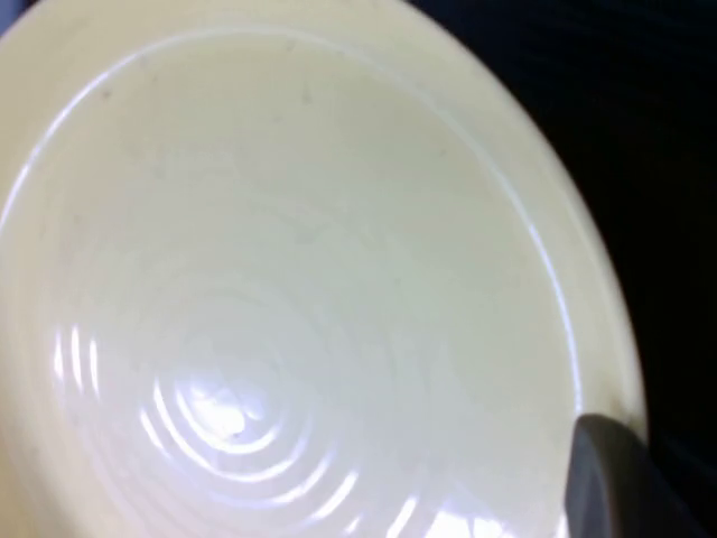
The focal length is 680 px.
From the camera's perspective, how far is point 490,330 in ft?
0.48

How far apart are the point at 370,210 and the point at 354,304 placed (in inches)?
0.89

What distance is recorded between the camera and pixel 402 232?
156 millimetres

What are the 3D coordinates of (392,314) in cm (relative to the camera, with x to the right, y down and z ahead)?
(0.8, 0.7, 15.7)

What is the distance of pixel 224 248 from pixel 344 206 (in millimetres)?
37

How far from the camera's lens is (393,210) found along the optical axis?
15.6cm

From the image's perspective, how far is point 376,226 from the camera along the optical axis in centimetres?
15.8

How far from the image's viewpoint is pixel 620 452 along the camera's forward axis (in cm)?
9.9

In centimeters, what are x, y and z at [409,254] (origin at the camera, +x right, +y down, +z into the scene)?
(1.2, -0.7, 15.5)

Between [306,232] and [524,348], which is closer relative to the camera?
[524,348]

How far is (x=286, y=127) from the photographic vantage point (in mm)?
168

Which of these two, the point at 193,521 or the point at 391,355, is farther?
the point at 193,521

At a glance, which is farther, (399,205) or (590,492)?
(399,205)

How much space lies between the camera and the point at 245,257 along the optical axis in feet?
0.57

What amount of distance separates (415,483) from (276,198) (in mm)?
76

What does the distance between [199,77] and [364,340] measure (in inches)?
3.22

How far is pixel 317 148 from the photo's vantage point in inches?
6.47

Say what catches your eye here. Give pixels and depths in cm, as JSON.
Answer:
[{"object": "plate", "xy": [303, 280], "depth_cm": 16.7}]
